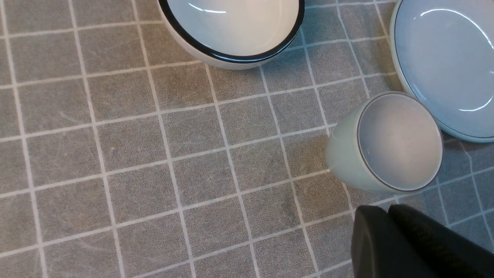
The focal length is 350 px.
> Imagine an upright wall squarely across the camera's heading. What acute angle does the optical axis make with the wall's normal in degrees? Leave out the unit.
70
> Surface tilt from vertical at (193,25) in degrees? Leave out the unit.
58
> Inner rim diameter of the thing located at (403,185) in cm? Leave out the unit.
7.3
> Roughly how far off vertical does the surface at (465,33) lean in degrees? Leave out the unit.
88
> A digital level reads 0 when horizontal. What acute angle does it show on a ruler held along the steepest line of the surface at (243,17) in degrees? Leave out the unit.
13
